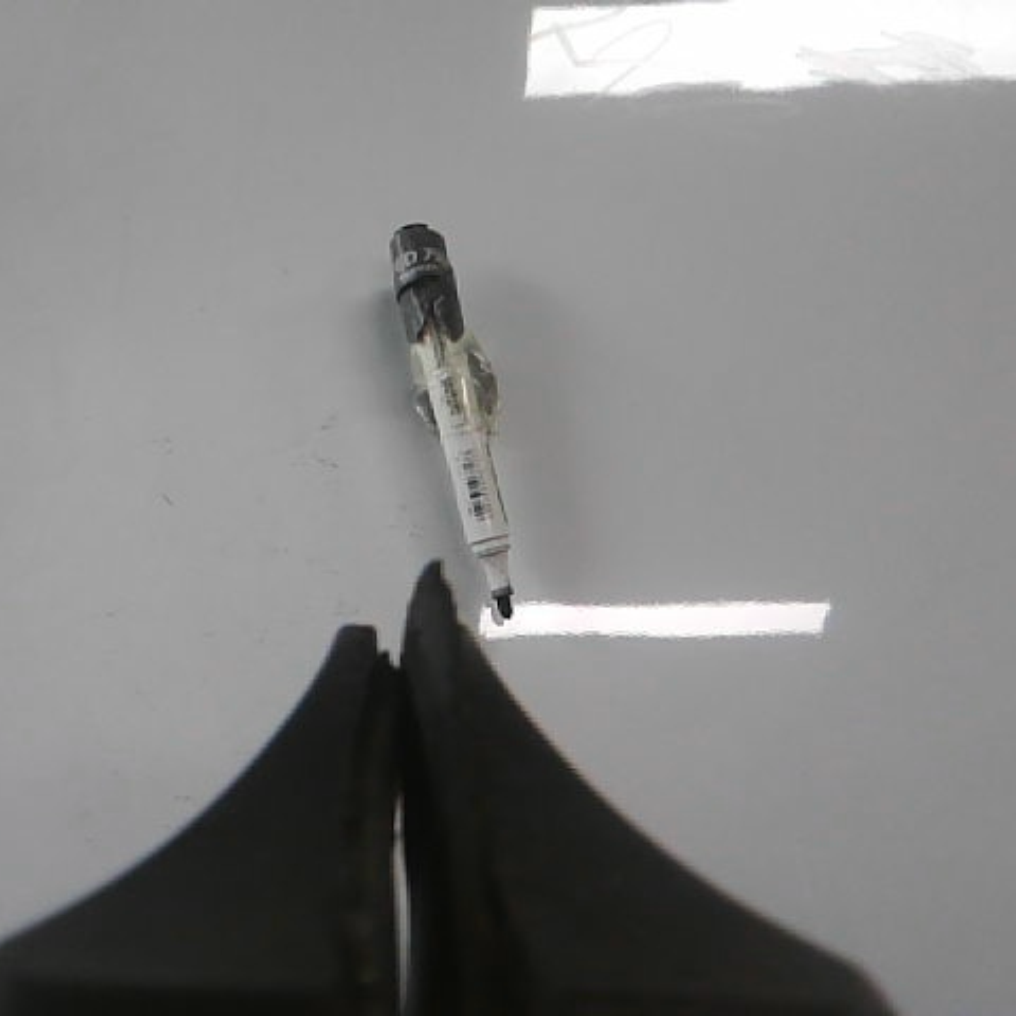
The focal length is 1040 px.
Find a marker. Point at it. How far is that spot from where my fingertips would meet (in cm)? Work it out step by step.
Where the fingertips would meet: pixel (404, 761), depth: about 11.6 cm
Marker: pixel (454, 413), depth: about 34.3 cm
Ahead = object depth - fingertip depth = 34.3 - 11.6 = 22.7 cm
Right of the fingertips: about 1.6 cm
Down from the fingertips: about -5.0 cm
Total distance = sqrt(ahead^2 + right^2 + down^2) = sqrt(22.7^2 + 1.6^2 + (-5.0)^2) = 23.3 cm
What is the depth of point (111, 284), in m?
0.378
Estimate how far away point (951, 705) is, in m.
0.348
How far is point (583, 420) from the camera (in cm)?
36.8
